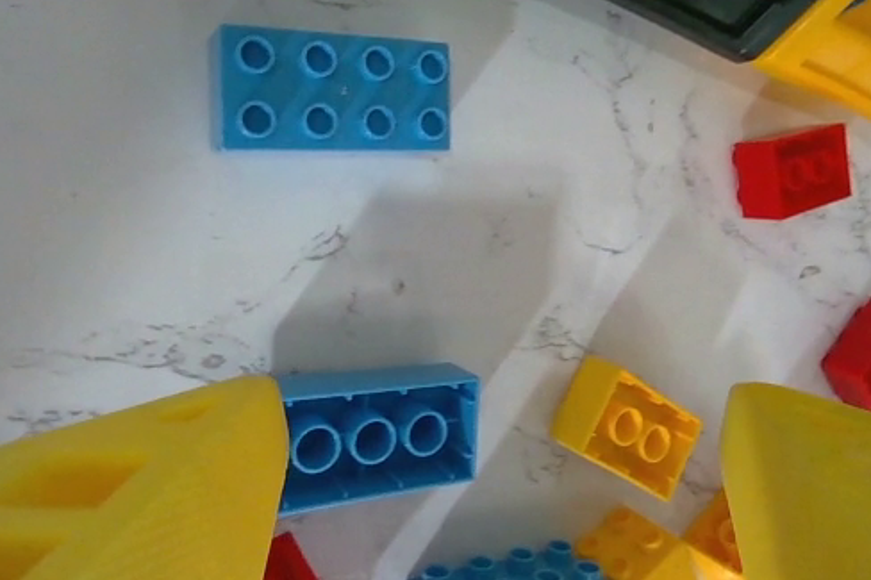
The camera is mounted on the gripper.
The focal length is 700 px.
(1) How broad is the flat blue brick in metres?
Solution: Probably around 0.031 metres.
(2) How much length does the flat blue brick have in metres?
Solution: Best guess, 0.063 metres.
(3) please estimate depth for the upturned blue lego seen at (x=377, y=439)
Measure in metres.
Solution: It's roughly 0.197 metres from the lens.
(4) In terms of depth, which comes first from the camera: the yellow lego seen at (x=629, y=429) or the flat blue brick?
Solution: Should be the flat blue brick.
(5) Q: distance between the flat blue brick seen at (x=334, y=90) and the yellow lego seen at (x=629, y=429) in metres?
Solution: approx 0.153 metres
